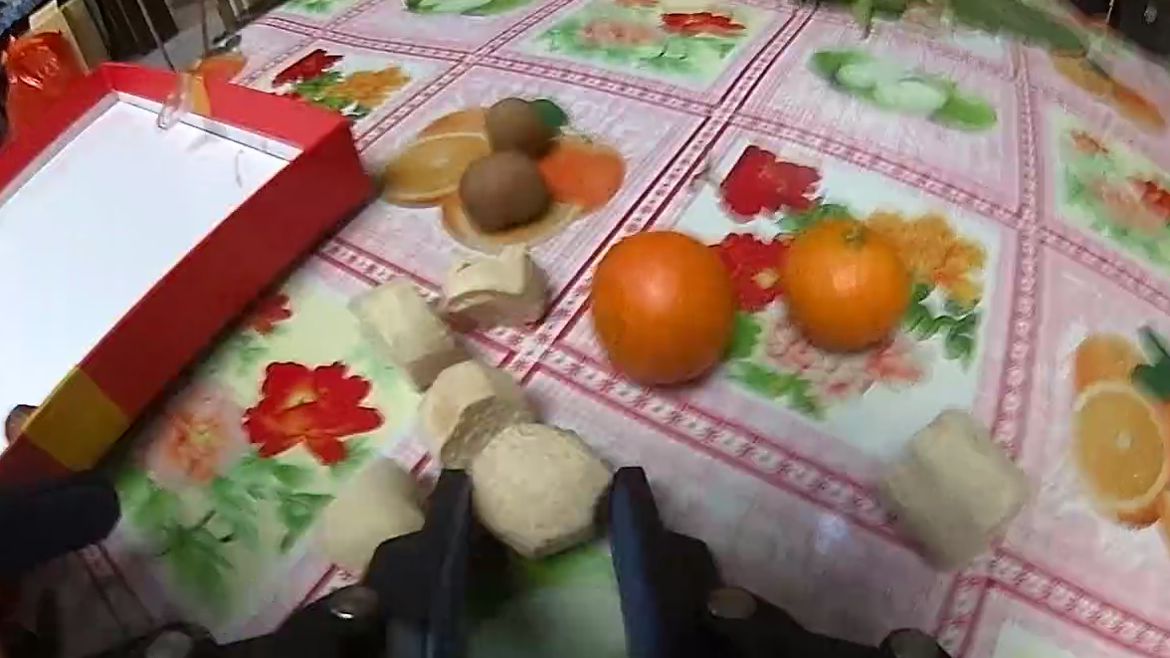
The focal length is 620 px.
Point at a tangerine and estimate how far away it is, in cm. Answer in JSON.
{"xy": [663, 305], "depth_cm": 12.6}
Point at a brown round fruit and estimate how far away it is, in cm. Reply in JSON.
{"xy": [502, 188], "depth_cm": 17.6}
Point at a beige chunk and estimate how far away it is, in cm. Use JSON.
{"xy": [955, 489], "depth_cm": 9.5}
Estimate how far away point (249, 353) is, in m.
0.170
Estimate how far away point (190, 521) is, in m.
0.137
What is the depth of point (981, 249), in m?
0.155
